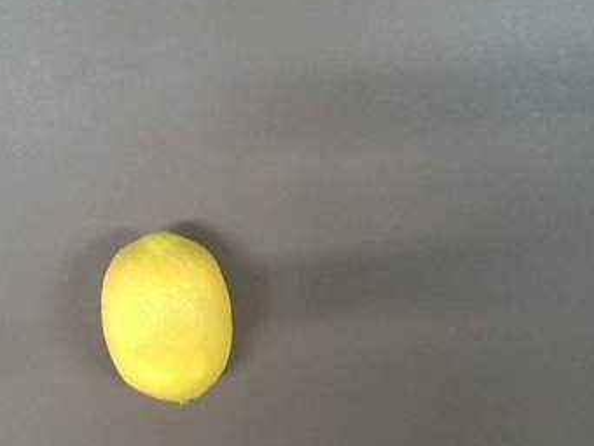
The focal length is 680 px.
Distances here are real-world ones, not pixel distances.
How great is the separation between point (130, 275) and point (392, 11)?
17.9 cm

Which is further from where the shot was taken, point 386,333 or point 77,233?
point 386,333

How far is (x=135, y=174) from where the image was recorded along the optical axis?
0.340 m

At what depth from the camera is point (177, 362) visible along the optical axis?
303mm

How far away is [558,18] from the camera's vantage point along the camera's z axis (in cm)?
36.0

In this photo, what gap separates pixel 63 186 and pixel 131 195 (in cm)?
3.5

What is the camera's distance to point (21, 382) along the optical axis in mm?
350

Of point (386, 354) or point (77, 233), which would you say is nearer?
point (77, 233)

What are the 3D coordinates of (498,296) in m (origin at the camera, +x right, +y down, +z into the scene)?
(0.108, 0.041, 0.384)

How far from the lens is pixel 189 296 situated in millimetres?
300

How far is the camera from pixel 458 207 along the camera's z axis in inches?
14.59

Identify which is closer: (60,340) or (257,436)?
(60,340)

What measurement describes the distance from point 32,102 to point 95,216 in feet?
0.209

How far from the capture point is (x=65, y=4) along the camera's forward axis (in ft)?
1.051

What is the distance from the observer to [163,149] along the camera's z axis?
34.0cm

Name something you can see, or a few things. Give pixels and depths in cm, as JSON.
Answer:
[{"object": "lemon", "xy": [168, 313], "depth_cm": 29.7}]

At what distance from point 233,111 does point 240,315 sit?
10.7 cm

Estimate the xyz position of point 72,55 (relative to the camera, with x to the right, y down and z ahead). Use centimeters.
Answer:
(-10.9, -8.1, 32.5)
